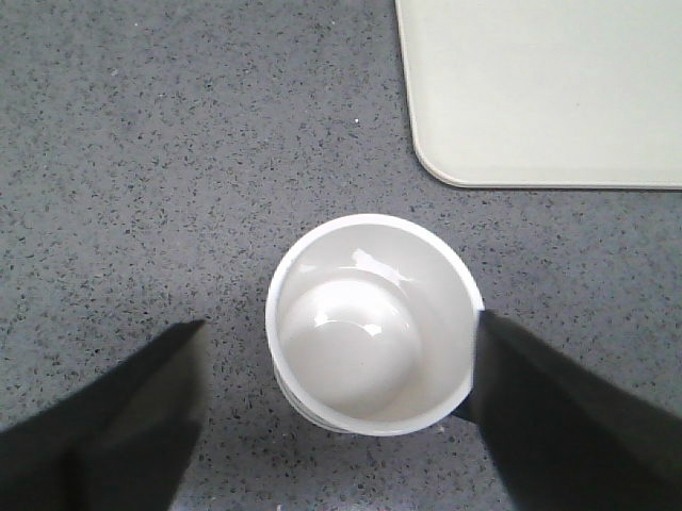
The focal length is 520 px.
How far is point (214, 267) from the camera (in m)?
0.305
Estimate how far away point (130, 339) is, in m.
0.283
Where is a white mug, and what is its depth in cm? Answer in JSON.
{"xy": [373, 308], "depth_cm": 30.5}
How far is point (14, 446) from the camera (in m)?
0.066
